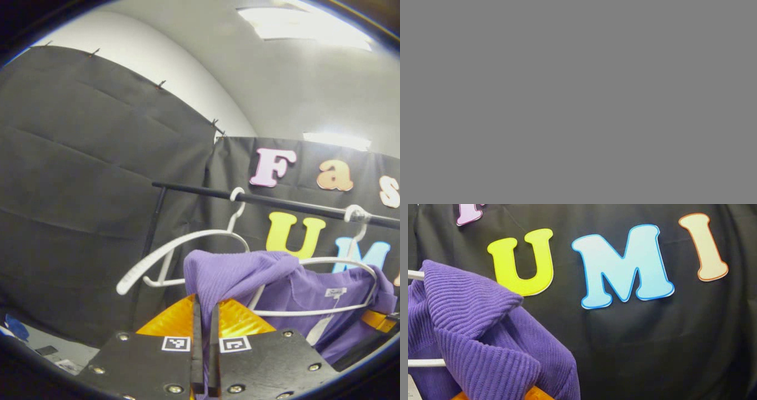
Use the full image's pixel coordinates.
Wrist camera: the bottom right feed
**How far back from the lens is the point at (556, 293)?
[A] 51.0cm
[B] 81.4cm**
[B]

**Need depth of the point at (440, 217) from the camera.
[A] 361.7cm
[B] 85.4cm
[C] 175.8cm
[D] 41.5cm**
[B]

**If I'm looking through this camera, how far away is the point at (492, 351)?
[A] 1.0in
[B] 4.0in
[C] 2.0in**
[B]

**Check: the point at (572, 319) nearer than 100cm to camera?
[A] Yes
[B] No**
[A]

